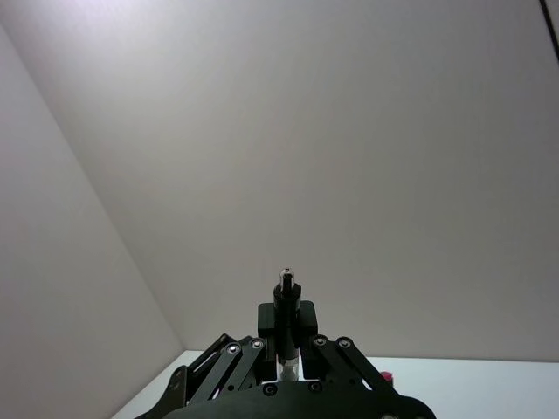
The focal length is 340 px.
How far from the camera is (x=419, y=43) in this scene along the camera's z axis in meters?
0.449

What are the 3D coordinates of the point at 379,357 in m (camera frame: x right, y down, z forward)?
(0.199, 0.300, 0.693)

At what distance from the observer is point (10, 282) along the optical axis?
651 millimetres

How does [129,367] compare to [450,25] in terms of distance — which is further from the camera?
[129,367]

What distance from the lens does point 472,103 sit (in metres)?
0.451

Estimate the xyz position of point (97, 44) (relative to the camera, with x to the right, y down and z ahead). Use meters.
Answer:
(-0.362, -0.325, 0.669)

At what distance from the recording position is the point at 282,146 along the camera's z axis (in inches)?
23.41

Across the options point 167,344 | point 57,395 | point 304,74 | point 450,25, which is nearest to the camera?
point 450,25

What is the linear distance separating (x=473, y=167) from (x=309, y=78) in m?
0.274

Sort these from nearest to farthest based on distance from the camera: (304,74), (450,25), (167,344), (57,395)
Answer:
1. (450,25)
2. (304,74)
3. (57,395)
4. (167,344)

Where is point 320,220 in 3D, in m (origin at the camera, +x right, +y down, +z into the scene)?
(0.071, 0.019, 0.616)

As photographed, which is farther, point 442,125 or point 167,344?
point 167,344

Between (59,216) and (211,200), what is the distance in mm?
344

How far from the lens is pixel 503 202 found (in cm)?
47.7

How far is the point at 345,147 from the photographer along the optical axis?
1.783 ft

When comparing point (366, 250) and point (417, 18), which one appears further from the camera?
point (366, 250)

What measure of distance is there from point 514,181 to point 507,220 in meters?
0.058

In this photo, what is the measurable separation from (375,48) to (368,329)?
1.661ft

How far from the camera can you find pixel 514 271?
0.501 meters

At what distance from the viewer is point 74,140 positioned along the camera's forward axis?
0.820 meters

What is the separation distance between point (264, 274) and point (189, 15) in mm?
508

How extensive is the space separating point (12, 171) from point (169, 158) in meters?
0.312

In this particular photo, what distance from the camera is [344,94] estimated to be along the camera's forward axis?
0.517 metres
